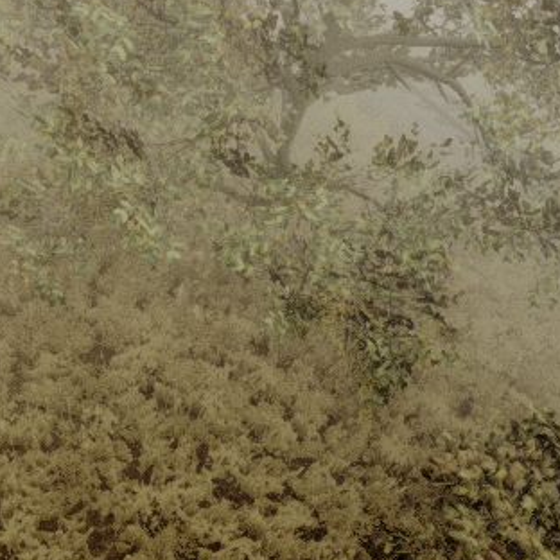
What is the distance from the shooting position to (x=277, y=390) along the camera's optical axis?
29.6 feet

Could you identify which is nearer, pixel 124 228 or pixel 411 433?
pixel 124 228

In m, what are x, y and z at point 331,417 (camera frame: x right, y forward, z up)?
(0.82, 9.28, -2.30)

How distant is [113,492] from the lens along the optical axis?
6.78 m

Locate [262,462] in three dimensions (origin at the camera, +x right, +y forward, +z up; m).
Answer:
(-0.26, 7.99, -2.65)

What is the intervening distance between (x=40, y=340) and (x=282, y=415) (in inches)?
150

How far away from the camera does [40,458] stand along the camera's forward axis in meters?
6.83

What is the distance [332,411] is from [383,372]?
7.80 feet

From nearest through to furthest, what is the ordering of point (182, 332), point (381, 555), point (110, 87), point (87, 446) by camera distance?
point (110, 87), point (87, 446), point (381, 555), point (182, 332)

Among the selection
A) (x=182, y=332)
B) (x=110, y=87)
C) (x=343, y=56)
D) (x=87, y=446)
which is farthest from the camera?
(x=343, y=56)

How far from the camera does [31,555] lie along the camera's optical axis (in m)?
5.68

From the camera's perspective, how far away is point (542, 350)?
12.6 meters

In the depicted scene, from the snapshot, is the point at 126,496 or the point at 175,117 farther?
the point at 175,117

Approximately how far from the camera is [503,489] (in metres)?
5.62

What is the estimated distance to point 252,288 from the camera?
10.4m

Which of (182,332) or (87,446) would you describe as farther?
(182,332)

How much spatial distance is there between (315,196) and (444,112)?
49.1 ft

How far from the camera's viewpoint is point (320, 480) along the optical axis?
7.71 meters

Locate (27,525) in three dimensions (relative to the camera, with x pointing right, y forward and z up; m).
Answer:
(-2.87, 6.09, -2.80)

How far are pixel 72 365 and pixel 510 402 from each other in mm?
7701

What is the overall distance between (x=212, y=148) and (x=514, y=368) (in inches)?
303

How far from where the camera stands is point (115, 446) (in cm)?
738

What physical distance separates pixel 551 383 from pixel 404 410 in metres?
3.84
